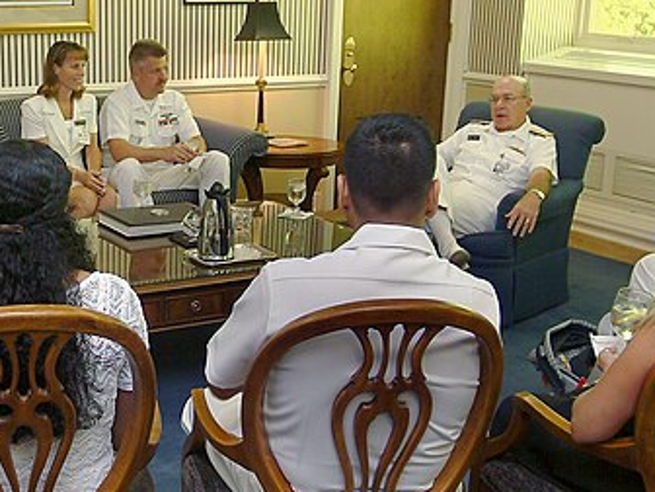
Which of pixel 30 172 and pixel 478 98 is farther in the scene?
pixel 478 98

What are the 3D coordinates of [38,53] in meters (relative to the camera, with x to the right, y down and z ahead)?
(-1.54, -1.03, 5.50)

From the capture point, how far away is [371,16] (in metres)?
6.82

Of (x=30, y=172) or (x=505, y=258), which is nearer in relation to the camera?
(x=30, y=172)

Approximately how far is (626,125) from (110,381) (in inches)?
198

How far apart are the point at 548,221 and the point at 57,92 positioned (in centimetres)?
233

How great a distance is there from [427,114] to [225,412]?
17.3ft

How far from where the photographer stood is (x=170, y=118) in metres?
5.37

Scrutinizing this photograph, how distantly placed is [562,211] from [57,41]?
2.65 meters

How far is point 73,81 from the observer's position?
4911 millimetres

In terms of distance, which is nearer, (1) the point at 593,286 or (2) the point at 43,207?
(2) the point at 43,207

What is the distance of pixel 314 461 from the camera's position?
1954mm

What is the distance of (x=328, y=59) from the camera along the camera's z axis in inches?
263

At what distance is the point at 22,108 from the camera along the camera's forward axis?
5.02 meters

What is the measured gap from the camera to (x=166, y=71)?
18.2 feet

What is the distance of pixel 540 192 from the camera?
15.2ft

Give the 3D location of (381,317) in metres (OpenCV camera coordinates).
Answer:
(0.08, 0.12, 1.75)

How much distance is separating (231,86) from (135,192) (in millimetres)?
1464

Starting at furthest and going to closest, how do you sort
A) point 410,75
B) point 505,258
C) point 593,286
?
1. point 410,75
2. point 593,286
3. point 505,258

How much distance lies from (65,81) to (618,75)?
321 centimetres

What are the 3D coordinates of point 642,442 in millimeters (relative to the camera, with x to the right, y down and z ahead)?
(558, 353, 2006)

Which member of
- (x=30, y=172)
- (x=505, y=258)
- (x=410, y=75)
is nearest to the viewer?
(x=30, y=172)

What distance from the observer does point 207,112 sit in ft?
20.5
